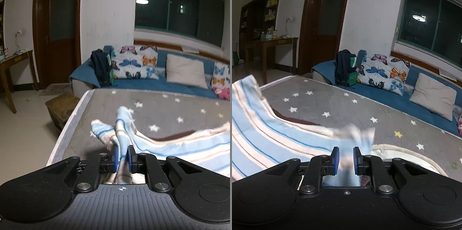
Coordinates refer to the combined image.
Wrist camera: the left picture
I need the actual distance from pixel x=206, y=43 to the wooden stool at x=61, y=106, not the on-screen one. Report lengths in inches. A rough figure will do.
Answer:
111 inches or so.
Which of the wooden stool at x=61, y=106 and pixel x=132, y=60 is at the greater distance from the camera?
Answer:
Pixel x=132, y=60 is farther.
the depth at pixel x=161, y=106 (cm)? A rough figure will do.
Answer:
It's roughly 44 centimetres from the lens.
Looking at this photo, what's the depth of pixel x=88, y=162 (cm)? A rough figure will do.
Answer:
Depth: 9 centimetres.
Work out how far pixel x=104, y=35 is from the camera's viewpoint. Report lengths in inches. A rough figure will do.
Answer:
Pixel x=104, y=35 sits about 65 inches away.
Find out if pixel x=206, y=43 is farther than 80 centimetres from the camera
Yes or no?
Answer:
Yes.
